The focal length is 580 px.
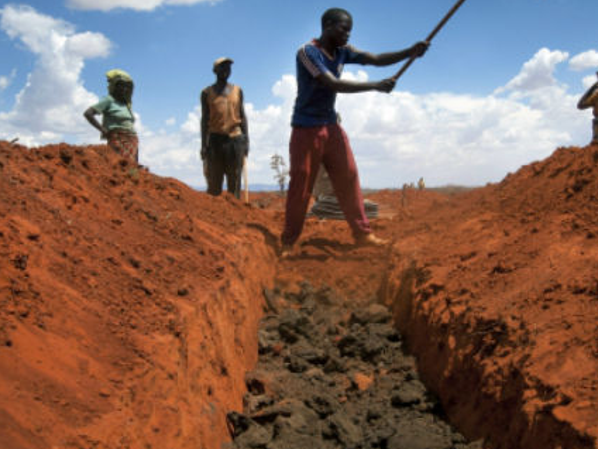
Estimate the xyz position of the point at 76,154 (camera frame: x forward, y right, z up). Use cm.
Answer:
(476, -179, 56)

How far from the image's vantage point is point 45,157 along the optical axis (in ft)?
14.4

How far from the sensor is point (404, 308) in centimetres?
504

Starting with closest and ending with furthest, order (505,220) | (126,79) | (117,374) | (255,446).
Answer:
(117,374)
(255,446)
(505,220)
(126,79)

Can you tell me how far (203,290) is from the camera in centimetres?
387

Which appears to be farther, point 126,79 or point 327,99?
point 126,79

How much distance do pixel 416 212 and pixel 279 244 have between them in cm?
258

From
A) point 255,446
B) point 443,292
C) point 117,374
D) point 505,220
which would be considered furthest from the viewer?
point 505,220

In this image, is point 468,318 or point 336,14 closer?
point 468,318

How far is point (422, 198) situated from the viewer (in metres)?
16.7

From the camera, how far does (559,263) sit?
3.73 meters

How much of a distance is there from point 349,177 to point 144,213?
2.25 metres

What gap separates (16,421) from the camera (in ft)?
6.93

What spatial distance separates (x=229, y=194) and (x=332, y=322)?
256 cm

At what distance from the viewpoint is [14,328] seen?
247 centimetres

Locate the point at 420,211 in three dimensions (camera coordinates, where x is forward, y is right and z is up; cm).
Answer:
(837, 178, 20)

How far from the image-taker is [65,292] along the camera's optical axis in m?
2.88

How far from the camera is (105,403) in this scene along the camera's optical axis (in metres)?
2.42

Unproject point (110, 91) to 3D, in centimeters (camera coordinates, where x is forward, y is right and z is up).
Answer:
(664, -212, 150)

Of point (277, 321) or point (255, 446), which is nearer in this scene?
point (255, 446)

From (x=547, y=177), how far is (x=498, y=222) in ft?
2.99

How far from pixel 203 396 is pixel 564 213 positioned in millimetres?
3155

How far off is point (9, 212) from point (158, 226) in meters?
1.46
